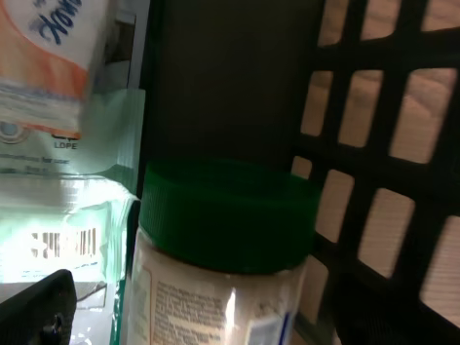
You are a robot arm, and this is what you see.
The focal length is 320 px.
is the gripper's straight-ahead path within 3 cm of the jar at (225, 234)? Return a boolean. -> true
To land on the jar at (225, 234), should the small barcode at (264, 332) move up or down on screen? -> up
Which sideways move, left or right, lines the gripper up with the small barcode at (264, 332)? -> right
